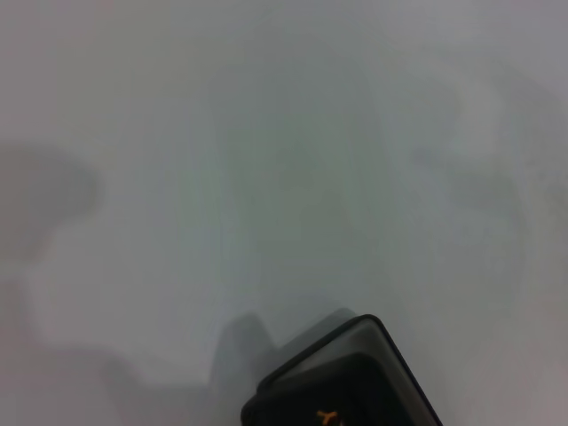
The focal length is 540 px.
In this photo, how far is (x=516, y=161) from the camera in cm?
31.2

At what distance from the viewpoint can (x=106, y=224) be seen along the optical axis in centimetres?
24.0

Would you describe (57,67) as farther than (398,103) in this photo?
No

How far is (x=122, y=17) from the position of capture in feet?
0.881

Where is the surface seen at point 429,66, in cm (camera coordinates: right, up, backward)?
(8.7, 8.6, -31.3)

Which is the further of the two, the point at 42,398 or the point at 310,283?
the point at 310,283

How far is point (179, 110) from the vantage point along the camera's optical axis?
0.866 ft

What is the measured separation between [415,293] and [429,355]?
3.0cm

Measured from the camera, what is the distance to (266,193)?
0.869 ft

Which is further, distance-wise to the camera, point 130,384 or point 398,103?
point 398,103

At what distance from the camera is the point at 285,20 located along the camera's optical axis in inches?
11.58

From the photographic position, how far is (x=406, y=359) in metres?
0.263

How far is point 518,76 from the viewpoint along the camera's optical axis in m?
0.328

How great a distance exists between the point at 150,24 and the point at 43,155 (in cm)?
8.5

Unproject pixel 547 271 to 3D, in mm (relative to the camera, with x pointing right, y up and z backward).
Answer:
(147, -30, -299)

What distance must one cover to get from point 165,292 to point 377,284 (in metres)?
0.103

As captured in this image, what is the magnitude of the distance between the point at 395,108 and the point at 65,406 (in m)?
0.217

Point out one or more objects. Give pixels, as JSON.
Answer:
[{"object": "black glasses case", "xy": [355, 381]}]
